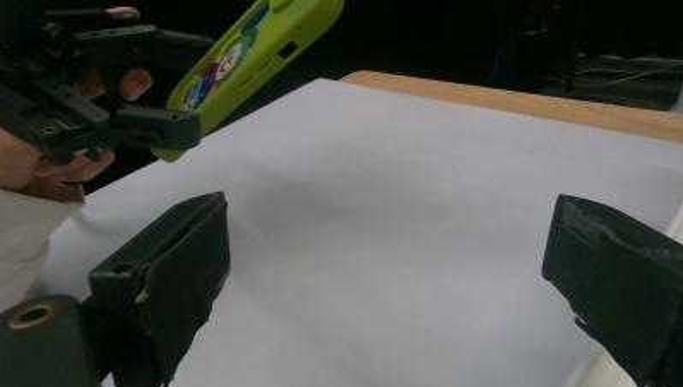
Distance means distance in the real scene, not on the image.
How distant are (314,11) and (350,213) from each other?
20.9 centimetres

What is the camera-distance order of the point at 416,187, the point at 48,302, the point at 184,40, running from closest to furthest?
the point at 48,302, the point at 184,40, the point at 416,187

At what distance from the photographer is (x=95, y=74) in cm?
25.6

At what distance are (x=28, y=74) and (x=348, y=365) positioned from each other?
245mm

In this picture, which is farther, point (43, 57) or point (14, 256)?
point (14, 256)

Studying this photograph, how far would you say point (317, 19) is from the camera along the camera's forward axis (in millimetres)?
176

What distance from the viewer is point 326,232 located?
341 millimetres

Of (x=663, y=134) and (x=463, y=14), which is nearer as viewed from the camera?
(x=663, y=134)

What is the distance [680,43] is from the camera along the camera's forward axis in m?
1.632

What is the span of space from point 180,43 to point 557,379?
1.025 ft

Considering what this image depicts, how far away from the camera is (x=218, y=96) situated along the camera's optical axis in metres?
0.204

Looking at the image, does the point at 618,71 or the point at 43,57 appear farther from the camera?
the point at 618,71

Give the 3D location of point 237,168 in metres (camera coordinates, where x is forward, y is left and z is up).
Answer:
(0.477, 0.133, 0.032)

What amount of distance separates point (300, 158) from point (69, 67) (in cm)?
26.2

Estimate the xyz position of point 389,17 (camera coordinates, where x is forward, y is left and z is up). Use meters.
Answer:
(1.486, -0.194, 0.708)

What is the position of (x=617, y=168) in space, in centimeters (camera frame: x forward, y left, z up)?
(32.1, -24.4, 2.2)

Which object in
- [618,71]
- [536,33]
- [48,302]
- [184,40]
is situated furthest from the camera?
[618,71]

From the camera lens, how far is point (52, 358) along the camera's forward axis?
1.98 inches

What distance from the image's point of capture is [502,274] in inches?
10.30

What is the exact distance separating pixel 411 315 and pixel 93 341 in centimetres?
21.9

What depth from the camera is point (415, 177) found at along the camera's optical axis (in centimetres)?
37.7

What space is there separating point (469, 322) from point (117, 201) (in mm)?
444

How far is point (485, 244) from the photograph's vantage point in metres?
0.288
